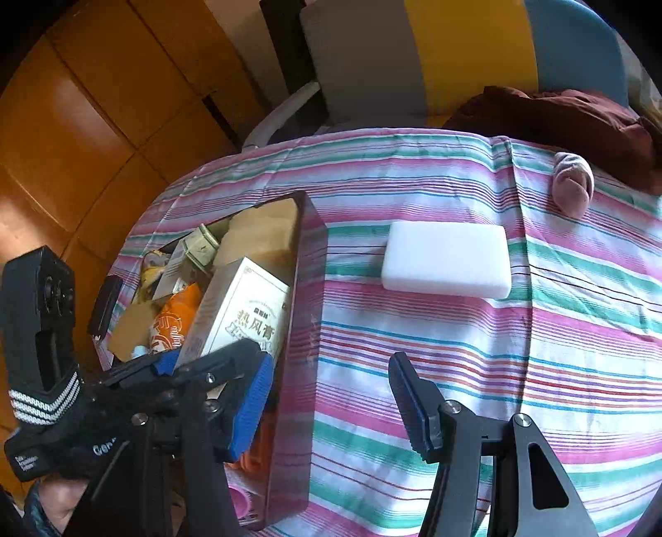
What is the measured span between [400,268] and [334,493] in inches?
6.73

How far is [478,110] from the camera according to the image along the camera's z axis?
16.15 inches

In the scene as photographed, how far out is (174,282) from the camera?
22.9 centimetres

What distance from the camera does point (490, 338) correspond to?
0.502ft

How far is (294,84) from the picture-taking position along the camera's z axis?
792 mm

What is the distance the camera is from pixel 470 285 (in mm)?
156

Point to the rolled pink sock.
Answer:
(573,188)

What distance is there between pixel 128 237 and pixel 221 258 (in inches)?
26.05

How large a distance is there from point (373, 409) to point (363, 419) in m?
0.010

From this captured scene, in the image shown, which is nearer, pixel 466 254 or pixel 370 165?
pixel 466 254

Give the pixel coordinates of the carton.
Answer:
(244, 314)

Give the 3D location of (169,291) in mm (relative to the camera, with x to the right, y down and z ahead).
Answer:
(-168, 3, 226)

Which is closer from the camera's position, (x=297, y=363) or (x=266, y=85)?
(x=297, y=363)

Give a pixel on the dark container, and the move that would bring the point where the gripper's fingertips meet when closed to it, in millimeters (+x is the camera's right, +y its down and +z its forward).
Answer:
(306,314), offset (-18, -18, 50)

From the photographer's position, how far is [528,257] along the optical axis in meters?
0.163

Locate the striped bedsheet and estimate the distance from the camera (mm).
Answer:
(517, 372), 131 mm

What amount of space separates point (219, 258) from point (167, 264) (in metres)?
0.114

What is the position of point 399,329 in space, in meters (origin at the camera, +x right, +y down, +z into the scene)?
(0.051, 0.030, 0.180)

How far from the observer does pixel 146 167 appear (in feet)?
2.212

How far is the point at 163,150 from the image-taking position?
2.346 feet

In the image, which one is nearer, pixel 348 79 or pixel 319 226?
pixel 319 226

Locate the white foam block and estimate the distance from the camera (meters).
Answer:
(447, 258), 0.168 meters
